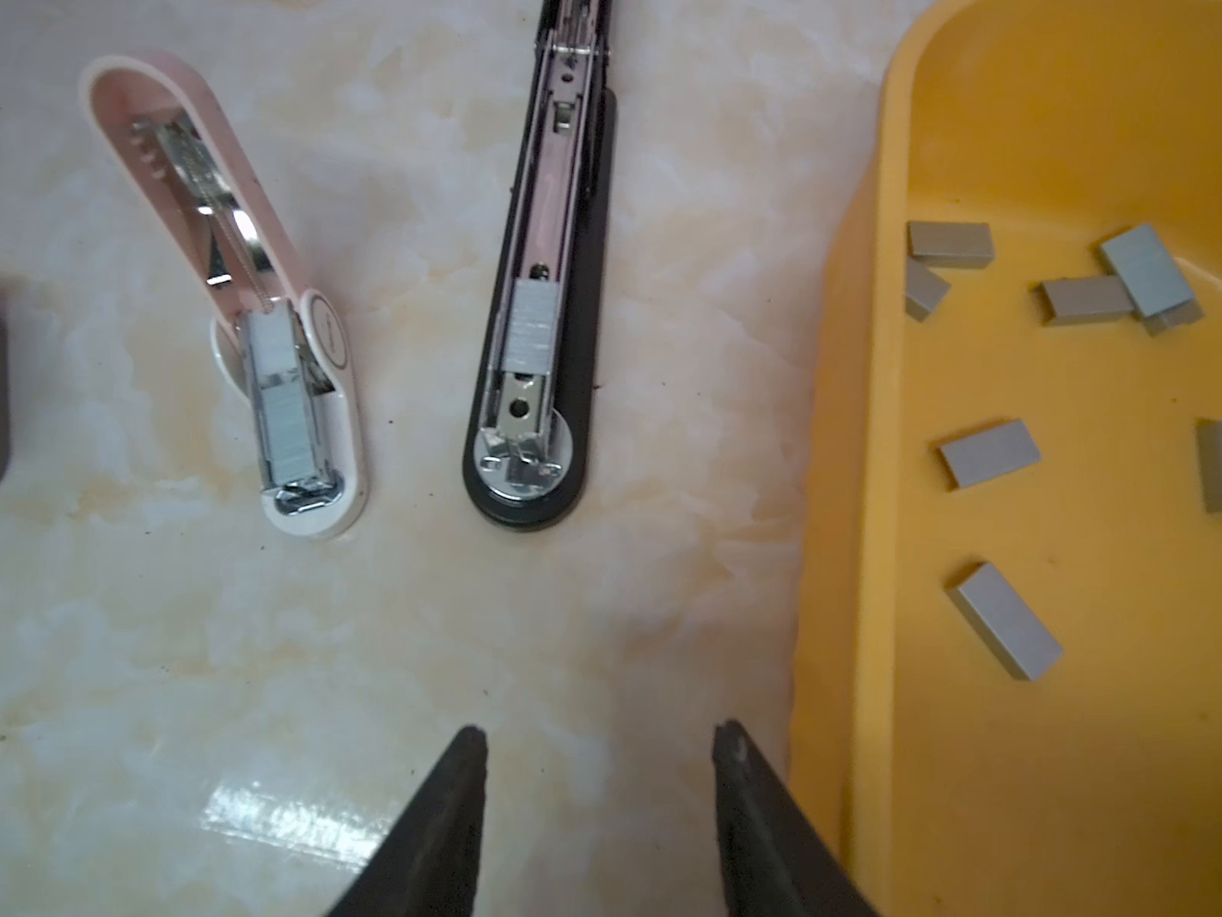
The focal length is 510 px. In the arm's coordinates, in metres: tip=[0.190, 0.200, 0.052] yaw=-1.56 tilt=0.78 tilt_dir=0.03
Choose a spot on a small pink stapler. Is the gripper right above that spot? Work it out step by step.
Small pink stapler: pixel (249, 262)
Going straight down, the gripper lands at: (596, 715)
Offset right in the picture ≈ -0.092 m
Offset up in the picture ≈ 0.109 m
Picture right, in the arm's axes = (cos(yaw), sin(yaw)) = (cos(-1.56), sin(-1.56)) = (0.011, -1.000)
Picture up, in the arm's axes = (-sin(yaw), cos(yaw)) = (1.000, 0.011)
Move = offset right × picture right + offset up × picture up = -0.092 × (0.011, -1.000) + 0.109 × (1.000, 0.011) = (0.108, 0.093) m
New position = tip + move = (0.190, 0.200) + (0.108, 0.093) = (0.298, 0.293) m
Length of the move = √(0.108² + 0.093²) = 0.143 m
Lined up (within 0.02 m)? 0.143 ≥ 0.02, so no
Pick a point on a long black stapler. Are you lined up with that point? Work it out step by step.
Long black stapler: pixel (551, 199)
Going straight down, the gripper lands at: (596, 715)
Offset right in the picture ≈ -0.012 m
Offset up in the picture ≈ 0.132 m
Picture right, in the arm's axes = (cos(yaw), sin(yaw)) = (cos(-1.56), sin(-1.56)) = (0.011, -1.000)
Picture up, in the arm's axes = (-sin(yaw), cos(yaw)) = (1.000, 0.011)
Move = offset right × picture right + offset up × picture up = -0.012 × (0.011, -1.000) + 0.132 × (1.000, 0.011) = (0.132, 0.013) m
New position = tip + move = (0.190, 0.200) + (0.132, 0.013) = (0.322, 0.213) m
Length of the move = √(0.132² + 0.013²) = 0.133 m
Lined up (within 0.02 m)? 0.133 ≥ 0.02, so no
